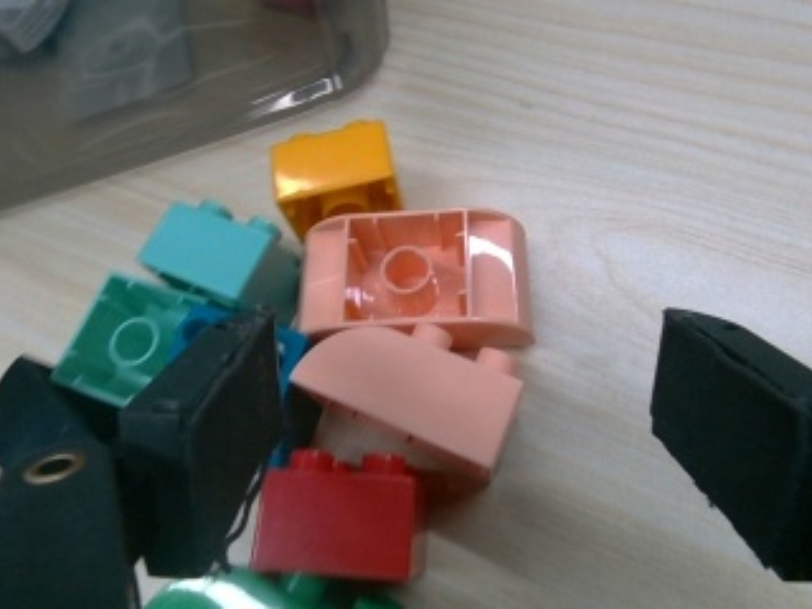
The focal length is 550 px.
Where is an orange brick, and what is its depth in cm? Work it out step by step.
Location: (333, 171)
Edge pixels: (275, 194), (392, 158)
Apparent span = √((392 − 275)² + (194 − 158)²) = 122 px
Physical span ≈ 3.1 cm
Depth = focal length × physical span ÷ apparent span = 550 × 3.1 ÷ 122 = 14.0 cm
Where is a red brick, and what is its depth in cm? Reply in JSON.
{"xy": [341, 516], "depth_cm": 11.0}
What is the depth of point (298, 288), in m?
0.158
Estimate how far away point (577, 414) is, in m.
0.143
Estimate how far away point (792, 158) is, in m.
0.164
